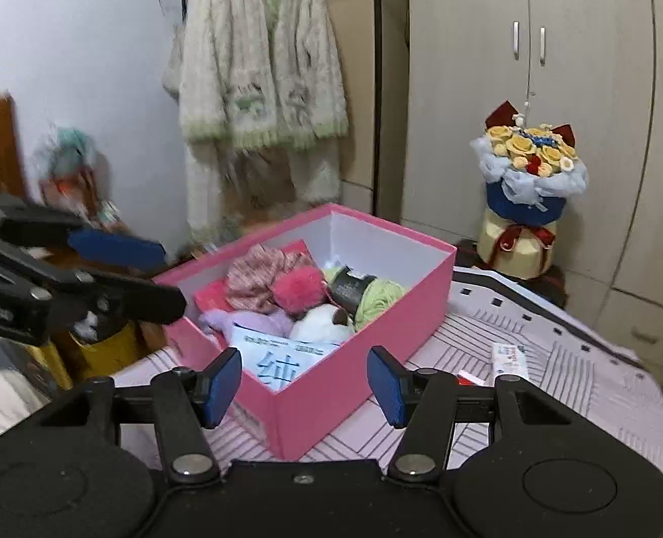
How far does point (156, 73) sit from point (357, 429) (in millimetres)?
1577

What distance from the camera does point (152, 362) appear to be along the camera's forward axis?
0.414 metres

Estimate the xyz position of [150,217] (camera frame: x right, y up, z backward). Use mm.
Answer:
(-823, 236, -1571)

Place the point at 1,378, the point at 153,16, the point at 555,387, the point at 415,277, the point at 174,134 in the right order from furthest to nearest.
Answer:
the point at 174,134, the point at 153,16, the point at 1,378, the point at 415,277, the point at 555,387

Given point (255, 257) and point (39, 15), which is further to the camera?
point (39, 15)

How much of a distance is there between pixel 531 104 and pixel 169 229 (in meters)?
1.569

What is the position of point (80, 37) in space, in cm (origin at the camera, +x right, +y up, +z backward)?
(-95.0, 91.1, -100.6)

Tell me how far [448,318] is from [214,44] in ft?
3.041

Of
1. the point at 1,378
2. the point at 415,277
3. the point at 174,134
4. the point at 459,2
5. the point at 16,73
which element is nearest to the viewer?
the point at 415,277

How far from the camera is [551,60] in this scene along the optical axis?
73.5 cm

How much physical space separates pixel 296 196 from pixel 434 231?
55.3 centimetres

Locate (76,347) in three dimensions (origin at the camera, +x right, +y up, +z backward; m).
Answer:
(-0.883, -0.277, -1.072)

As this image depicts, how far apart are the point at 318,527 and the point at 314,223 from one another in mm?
503

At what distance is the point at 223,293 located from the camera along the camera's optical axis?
432mm

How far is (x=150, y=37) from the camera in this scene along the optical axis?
1.219m

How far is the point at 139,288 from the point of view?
0.150 m

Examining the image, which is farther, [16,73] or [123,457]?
[16,73]

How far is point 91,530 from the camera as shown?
1.36 inches

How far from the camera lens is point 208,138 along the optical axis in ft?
3.371

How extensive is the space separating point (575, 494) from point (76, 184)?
1.496 m

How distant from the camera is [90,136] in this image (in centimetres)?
118.0

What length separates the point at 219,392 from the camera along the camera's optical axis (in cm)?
10.3
